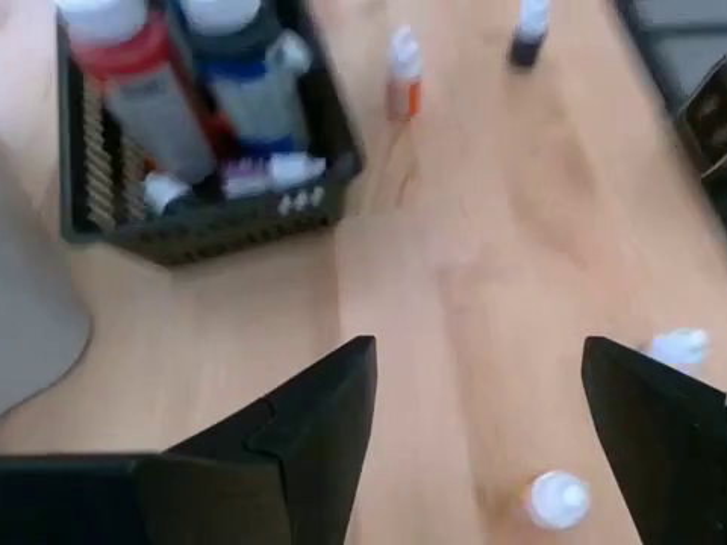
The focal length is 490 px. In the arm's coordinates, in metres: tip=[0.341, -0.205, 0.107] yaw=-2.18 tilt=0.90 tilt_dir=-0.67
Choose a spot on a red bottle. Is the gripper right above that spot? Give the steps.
Red bottle: at (123, 53)
Going straight down, the gripper lands at: (444, 459)
Error right in the image: about -0.125 m
Error up in the image: about 0.123 m
Image right, in the arm's axes = (cos(yaw), sin(yaw)) = (cos(-2.18), sin(-2.18)) = (-0.572, -0.820)
Image up, in the arm's axes = (-sin(yaw), cos(yaw)) = (0.820, -0.572)
Move = error right * image right + error up * image up = -0.125 * (-0.572, -0.820) + 0.123 * (0.820, -0.572) = (0.172, 0.032) m
New position = tip + move = (0.341, -0.205) + (0.172, 0.032) = (0.513, -0.173) m
Distance to move = sqrt(0.172^2 + 0.032^2) = 0.175 m
Lined up (within 0.02 m)? 0.175 >= 0.02, so no
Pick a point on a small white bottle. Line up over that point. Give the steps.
Small white bottle: at (558, 497)
Going straight down, the gripper lands at: (444, 459)
Error right in the image: about 0.033 m
Error up in the image: about -0.020 m
Image right, in the arm's axes = (cos(yaw), sin(yaw)) = (cos(-2.18), sin(-2.18)) = (-0.572, -0.820)
Image up, in the arm's axes = (-sin(yaw), cos(yaw)) = (0.820, -0.572)
Move = error right * image right + error up * image up = 0.033 * (-0.572, -0.820) + (-0.020) * (0.820, -0.572) = (-0.035, -0.016) m
New position = tip + move = (0.341, -0.205) + (-0.035, -0.016) = (0.306, -0.221) m
Distance to move = sqrt((-0.035)^2 + (-0.016)^2) = 0.038 m
Lined up before the move (within 0.02 m)? 0.038 >= 0.02, so no
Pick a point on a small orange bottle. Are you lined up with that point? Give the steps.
Small orange bottle: at (406, 52)
Going straight down, the gripper lands at: (444, 459)
Error right in the image: about -0.022 m
Error up in the image: about 0.183 m
Image right, in the arm's axes = (cos(yaw), sin(yaw)) = (cos(-2.18), sin(-2.18)) = (-0.572, -0.820)
Image up, in the arm's axes = (-sin(yaw), cos(yaw)) = (0.820, -0.572)
Move = error right * image right + error up * image up = -0.022 * (-0.572, -0.820) + 0.183 * (0.820, -0.572) = (0.163, -0.087) m
New position = tip + move = (0.341, -0.205) + (0.163, -0.087) = (0.504, -0.292) m
Distance to move = sqrt(0.163^2 + (-0.087)^2) = 0.185 m
Lined up (within 0.02 m)? 0.185 >= 0.02, so no
